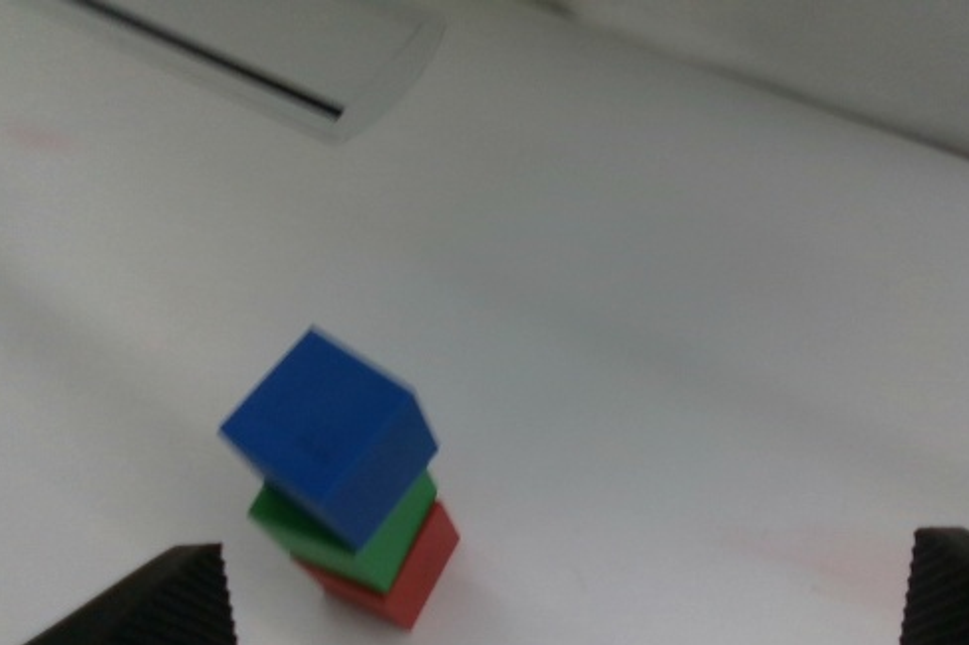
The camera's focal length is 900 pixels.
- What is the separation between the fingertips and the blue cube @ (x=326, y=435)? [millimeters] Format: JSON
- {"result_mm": 201}
